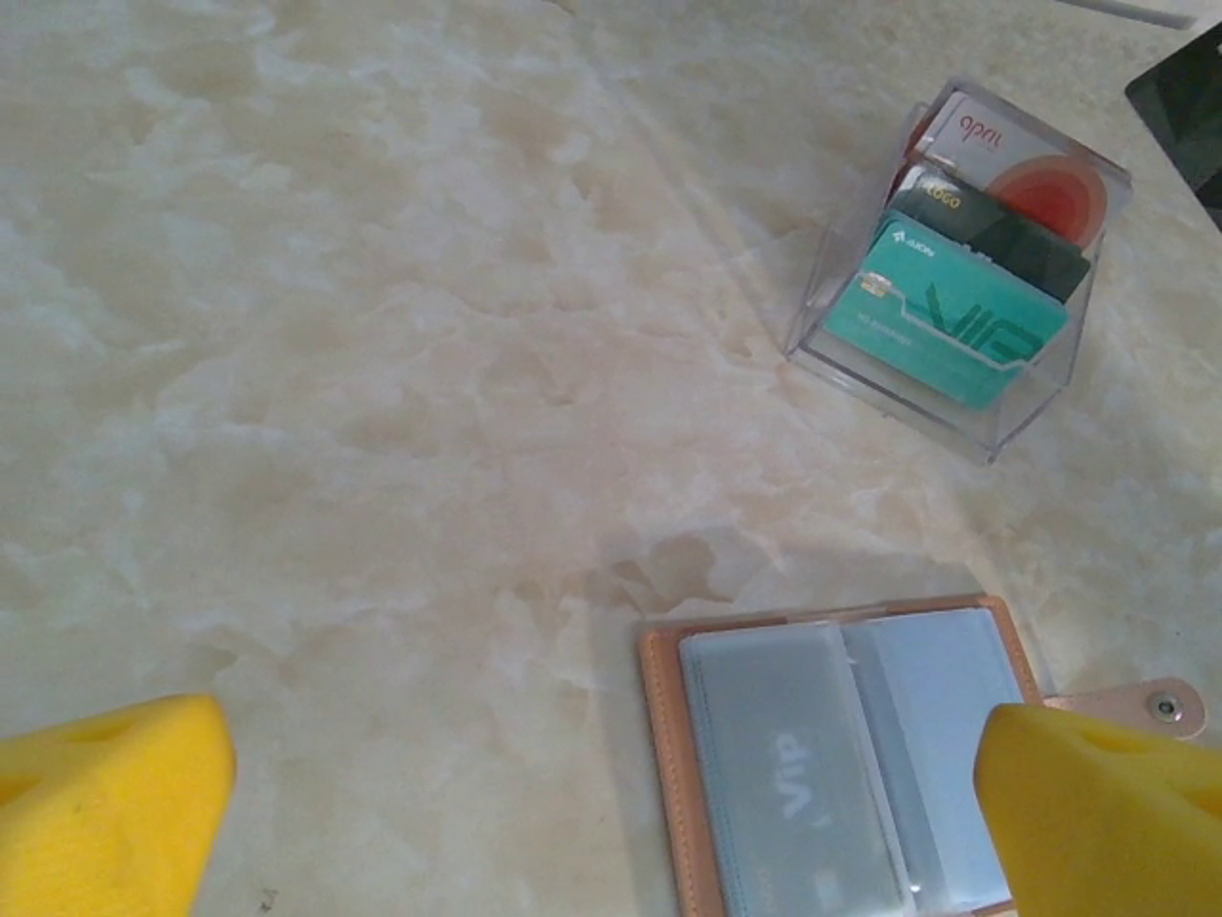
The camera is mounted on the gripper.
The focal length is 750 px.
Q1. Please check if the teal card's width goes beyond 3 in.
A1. No.

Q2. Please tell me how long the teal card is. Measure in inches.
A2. About 3.3 in.

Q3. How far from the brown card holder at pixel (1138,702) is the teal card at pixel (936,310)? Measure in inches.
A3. approx 6.8 in

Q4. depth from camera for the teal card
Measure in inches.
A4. It's roughly 12.5 in from the lens.

